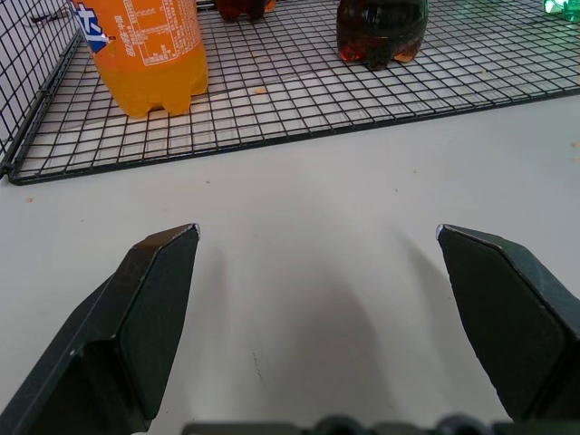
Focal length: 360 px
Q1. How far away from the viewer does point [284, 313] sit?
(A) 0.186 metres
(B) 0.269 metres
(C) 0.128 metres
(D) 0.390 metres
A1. C

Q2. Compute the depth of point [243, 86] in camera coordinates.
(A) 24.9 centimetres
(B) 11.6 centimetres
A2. A

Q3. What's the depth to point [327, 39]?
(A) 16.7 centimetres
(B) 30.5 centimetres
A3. B

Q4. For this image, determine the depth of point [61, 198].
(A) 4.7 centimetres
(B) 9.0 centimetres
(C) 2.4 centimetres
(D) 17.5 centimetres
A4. D

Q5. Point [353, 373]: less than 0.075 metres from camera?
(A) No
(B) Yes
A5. A

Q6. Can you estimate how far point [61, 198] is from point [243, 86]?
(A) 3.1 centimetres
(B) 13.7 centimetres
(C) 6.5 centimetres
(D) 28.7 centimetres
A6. B

